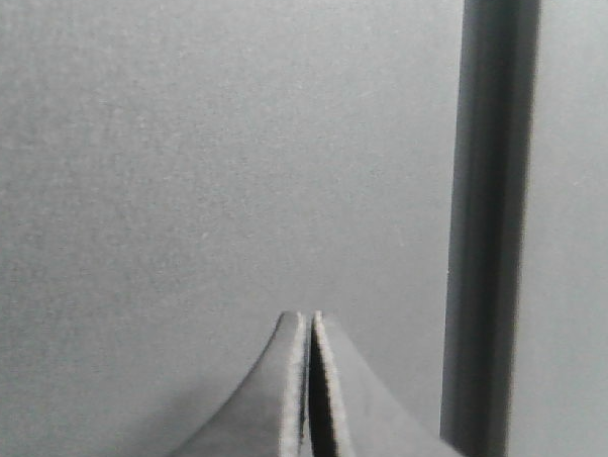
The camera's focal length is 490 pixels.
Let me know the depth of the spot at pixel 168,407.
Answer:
7.0 inches
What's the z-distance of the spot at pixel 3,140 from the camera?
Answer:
5.2 inches
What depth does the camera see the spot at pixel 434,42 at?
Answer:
9.2 inches
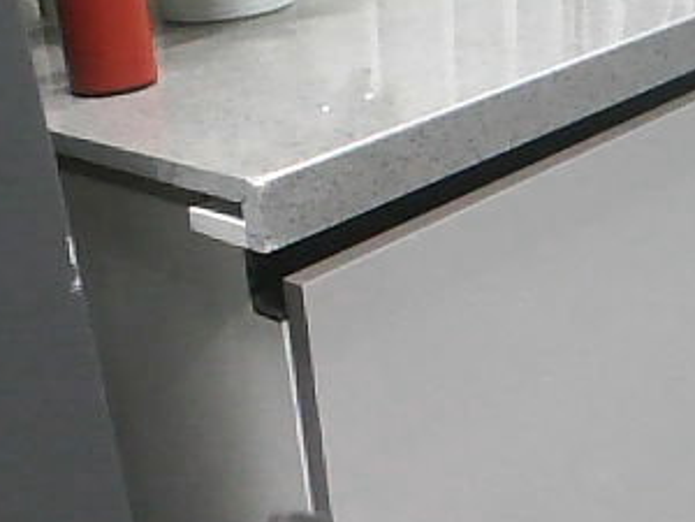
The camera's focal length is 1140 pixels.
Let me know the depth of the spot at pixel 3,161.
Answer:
19.5 inches
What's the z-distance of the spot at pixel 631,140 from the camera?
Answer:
36.4 inches
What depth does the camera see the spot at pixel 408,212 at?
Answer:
31.5 inches
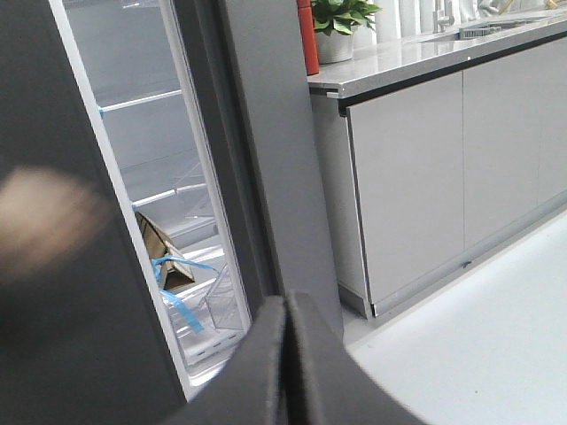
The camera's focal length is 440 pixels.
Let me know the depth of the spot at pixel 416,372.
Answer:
51.7 inches
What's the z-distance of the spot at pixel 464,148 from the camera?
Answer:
62.0 inches
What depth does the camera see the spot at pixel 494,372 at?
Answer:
50.3 inches
